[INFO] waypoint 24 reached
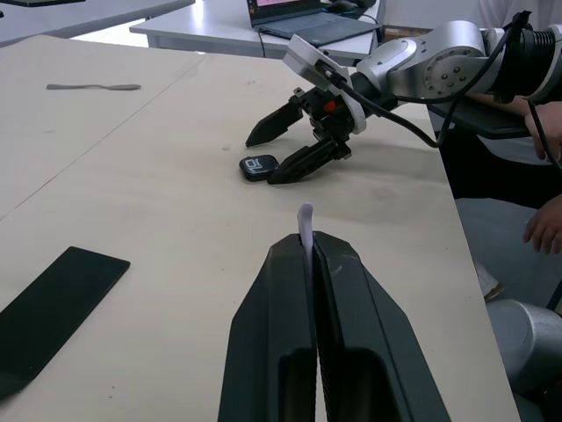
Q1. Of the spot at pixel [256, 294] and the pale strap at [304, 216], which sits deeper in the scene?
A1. The pale strap at [304, 216].

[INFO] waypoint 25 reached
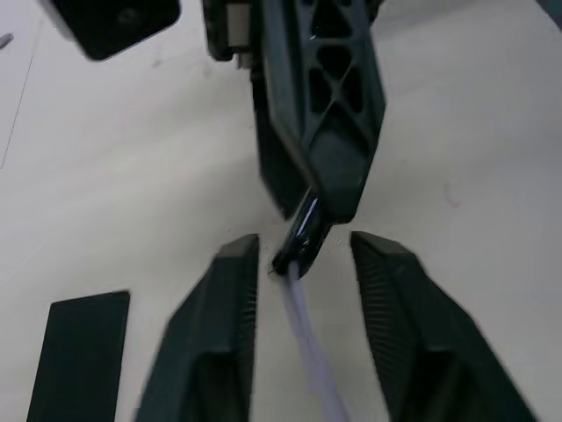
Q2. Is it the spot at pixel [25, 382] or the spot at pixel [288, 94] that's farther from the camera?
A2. The spot at pixel [25, 382].

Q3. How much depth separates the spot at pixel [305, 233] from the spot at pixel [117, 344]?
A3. 105 millimetres.

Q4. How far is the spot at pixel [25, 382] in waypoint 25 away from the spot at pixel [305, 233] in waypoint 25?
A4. 222 millimetres.

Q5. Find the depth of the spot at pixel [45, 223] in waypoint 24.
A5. 300 millimetres.

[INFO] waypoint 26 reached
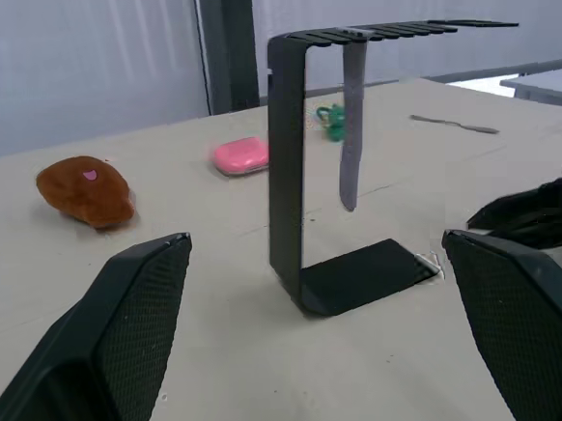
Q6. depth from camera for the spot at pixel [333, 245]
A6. 332 millimetres.

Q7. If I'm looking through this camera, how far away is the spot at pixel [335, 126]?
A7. 554 millimetres.

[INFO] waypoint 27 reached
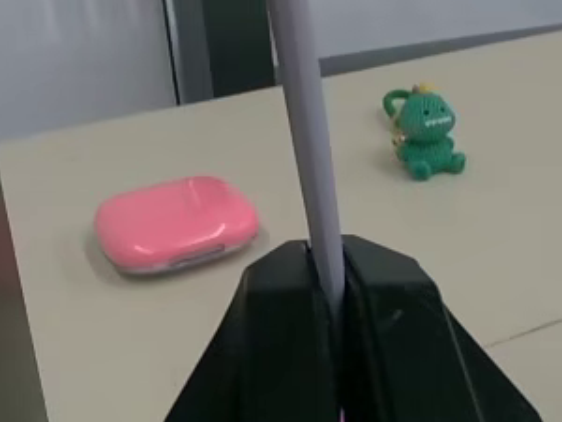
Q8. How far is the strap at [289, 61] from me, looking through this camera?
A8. 71 millimetres.

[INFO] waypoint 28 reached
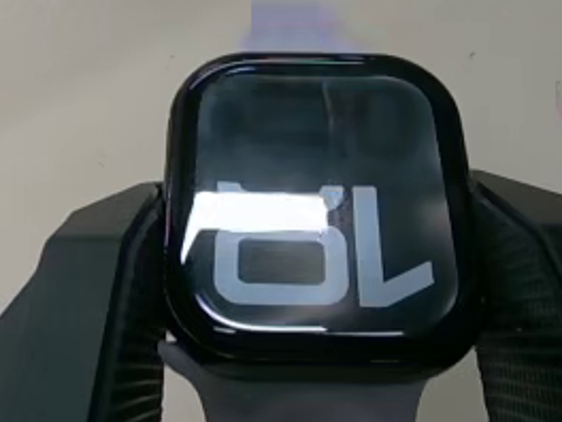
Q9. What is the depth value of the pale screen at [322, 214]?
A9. 89 millimetres.

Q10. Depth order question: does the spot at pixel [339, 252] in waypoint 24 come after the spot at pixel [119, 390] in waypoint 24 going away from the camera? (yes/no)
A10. No.

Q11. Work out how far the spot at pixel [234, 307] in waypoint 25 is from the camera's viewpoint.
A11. 65 millimetres.

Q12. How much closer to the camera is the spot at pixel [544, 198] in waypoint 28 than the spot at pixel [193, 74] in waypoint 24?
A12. 508 millimetres.

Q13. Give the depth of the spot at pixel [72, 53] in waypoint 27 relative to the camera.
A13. 809 millimetres.

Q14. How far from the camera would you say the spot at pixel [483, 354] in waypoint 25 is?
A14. 61 millimetres.

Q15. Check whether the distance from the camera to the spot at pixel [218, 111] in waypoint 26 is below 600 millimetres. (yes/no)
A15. No.

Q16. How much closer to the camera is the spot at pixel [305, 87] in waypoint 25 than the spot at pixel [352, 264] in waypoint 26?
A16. 225 millimetres.

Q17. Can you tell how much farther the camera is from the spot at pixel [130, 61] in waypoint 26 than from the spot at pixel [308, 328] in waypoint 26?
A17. 578 millimetres.

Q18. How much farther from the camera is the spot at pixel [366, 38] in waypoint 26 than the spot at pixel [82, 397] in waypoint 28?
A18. 123 millimetres.

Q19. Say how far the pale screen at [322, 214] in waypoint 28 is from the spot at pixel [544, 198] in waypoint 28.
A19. 25 millimetres.

